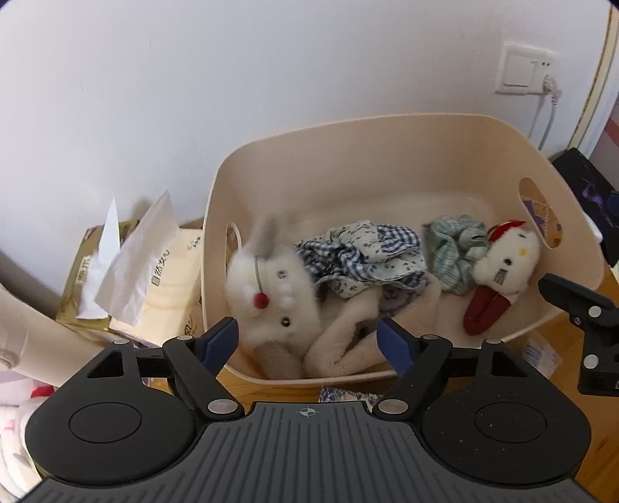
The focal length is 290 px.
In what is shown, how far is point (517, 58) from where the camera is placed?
10.19 inches

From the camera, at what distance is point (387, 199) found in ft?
0.983

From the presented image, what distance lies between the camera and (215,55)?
211mm

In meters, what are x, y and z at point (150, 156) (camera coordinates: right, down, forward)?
(-0.171, -0.106, 0.270)

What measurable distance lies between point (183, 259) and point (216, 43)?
0.668ft

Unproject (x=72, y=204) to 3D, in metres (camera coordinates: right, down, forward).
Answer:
(-0.293, -0.061, 0.270)

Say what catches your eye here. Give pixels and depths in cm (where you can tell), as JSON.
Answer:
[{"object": "fluffy white plush rabbit", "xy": [271, 294]}, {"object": "beige plastic storage bin", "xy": [406, 132], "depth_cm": 24.3}]

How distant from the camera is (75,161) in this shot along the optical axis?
232 mm

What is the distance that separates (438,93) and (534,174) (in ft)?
0.528

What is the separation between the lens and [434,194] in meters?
0.297

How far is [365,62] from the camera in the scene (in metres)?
0.254

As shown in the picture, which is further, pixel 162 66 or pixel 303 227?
pixel 303 227

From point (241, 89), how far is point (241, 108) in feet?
0.070

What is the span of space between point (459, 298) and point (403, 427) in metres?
0.234

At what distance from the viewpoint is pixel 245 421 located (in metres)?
0.055

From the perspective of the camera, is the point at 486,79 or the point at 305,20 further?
the point at 486,79

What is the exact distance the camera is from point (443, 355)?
0.082 metres
